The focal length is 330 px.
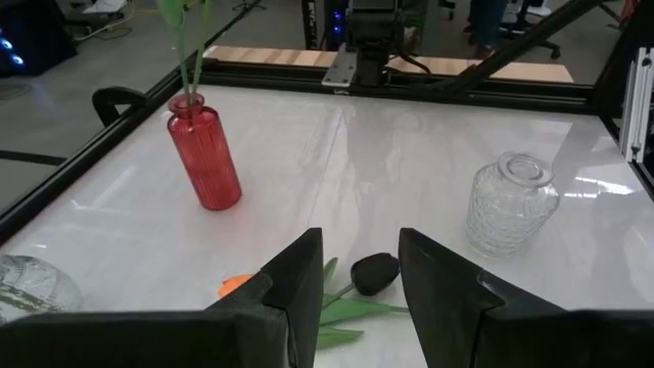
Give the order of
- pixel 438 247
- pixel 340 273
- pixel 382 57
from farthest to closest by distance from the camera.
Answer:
1. pixel 382 57
2. pixel 340 273
3. pixel 438 247

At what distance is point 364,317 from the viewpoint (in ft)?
0.972

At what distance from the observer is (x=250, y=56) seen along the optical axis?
28.47 inches

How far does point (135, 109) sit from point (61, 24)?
127.74 inches

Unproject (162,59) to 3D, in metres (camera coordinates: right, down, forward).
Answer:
(-1.444, -1.098, 2.833)

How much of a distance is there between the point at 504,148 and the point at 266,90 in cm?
41.4

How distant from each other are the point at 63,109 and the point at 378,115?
262.7 centimetres

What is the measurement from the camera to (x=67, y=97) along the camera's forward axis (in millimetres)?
2405

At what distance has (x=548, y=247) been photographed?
343mm

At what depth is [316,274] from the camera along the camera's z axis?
0.086 metres

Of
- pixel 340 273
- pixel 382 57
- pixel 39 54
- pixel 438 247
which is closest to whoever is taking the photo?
pixel 438 247

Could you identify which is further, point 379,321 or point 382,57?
point 382,57

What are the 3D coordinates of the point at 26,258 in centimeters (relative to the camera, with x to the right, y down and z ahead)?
(-24.4, 5.7, 26.2)

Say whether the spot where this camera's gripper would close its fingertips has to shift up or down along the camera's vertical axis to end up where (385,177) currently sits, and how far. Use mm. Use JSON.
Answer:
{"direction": "up", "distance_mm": 32}

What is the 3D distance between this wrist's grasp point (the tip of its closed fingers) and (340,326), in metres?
0.206

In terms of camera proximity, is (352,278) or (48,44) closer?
(352,278)

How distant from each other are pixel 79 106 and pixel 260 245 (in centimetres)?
264.9

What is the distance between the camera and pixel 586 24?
9.848 feet

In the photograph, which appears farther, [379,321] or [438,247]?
[379,321]

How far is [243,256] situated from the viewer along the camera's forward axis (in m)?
0.351

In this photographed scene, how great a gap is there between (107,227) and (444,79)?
0.550 meters

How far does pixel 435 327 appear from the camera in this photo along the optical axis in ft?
0.253

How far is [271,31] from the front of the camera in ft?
10.287

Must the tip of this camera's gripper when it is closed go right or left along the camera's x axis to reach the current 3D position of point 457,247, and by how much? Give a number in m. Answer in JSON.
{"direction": "right", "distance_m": 0.124}

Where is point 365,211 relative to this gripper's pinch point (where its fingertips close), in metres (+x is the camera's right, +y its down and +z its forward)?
(0.031, 0.009, 0.281)

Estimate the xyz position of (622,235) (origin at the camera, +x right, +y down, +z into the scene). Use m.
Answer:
(0.313, 0.052, 0.351)

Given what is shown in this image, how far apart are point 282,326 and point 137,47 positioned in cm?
371.5
